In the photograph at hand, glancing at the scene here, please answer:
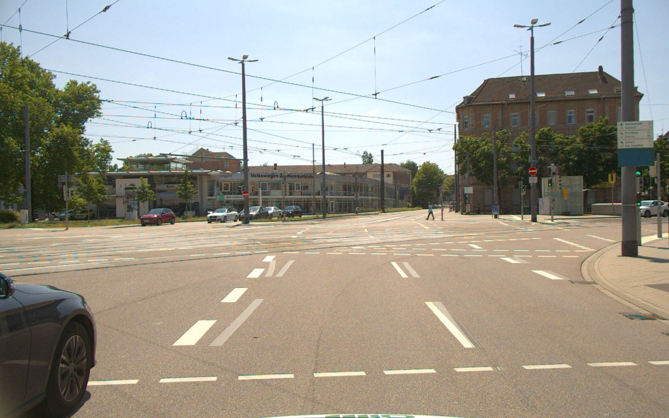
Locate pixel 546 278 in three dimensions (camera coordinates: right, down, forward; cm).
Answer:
(445, 149, 1210)

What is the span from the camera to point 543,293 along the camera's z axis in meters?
10.1

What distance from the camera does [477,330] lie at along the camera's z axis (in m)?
7.16

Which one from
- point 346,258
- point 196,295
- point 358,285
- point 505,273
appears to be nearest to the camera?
point 196,295

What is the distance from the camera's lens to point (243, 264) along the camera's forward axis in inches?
566

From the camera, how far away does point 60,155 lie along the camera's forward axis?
68.6 meters

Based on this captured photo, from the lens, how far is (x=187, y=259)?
1545cm

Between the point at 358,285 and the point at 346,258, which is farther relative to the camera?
the point at 346,258

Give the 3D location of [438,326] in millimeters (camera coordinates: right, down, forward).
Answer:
(1275, 1490, 7274)

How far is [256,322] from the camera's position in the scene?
7.61 meters

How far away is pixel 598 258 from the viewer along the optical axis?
51.5ft

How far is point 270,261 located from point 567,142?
71030mm

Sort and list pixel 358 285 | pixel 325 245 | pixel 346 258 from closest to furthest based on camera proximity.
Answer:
pixel 358 285
pixel 346 258
pixel 325 245

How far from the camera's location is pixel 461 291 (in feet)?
33.9

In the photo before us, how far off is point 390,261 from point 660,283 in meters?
6.43

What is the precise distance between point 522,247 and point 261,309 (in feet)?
42.7

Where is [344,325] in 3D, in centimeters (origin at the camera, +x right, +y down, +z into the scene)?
(6, 150, 739)

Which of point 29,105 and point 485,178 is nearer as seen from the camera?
point 29,105

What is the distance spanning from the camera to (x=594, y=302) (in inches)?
366

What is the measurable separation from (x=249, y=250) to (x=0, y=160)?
51.6 metres

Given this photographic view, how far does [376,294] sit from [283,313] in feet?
7.61

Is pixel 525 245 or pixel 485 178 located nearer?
pixel 525 245

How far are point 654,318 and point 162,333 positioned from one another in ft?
22.2
